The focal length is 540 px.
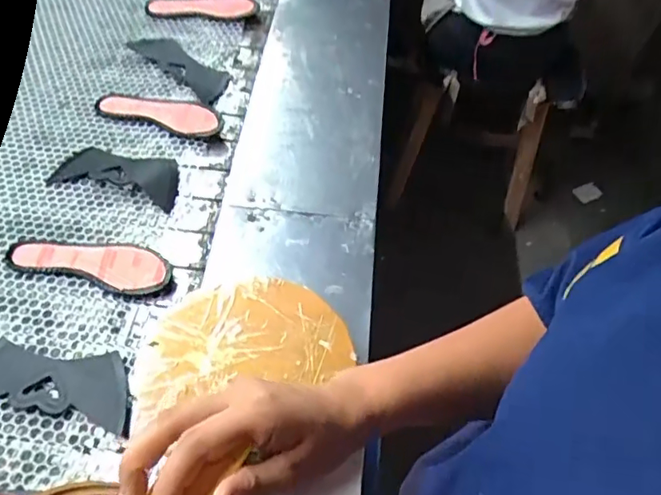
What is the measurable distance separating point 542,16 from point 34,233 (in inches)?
42.14

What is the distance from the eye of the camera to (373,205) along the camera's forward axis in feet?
2.774

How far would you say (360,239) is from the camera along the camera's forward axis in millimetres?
810

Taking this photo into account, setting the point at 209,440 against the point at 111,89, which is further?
the point at 111,89

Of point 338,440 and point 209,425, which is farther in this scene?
point 338,440

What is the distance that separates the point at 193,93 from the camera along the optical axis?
0.976 metres

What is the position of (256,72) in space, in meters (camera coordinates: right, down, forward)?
(-0.147, -0.350, 1.085)

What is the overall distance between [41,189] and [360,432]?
2.425ft

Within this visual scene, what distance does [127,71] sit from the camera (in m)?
1.010

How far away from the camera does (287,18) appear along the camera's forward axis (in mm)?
1149

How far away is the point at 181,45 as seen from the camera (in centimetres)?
107.0

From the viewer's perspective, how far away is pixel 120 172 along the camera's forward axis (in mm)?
857

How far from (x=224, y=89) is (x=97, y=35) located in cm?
27.9

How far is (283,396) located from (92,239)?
61.6 centimetres

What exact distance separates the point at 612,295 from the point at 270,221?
60.9 cm

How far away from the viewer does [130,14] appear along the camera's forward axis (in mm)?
1106

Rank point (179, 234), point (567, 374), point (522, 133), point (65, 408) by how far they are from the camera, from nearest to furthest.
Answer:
point (567, 374) → point (65, 408) → point (179, 234) → point (522, 133)

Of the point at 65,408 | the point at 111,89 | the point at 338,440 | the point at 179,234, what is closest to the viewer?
the point at 338,440

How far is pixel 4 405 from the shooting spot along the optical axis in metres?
0.663

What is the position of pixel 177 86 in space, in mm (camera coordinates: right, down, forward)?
(-281, -295, 996)

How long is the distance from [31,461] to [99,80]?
2.183 ft

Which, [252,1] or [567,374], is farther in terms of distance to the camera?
[252,1]

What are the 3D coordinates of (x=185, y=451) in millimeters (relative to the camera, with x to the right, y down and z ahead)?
(-73, 102, 272)
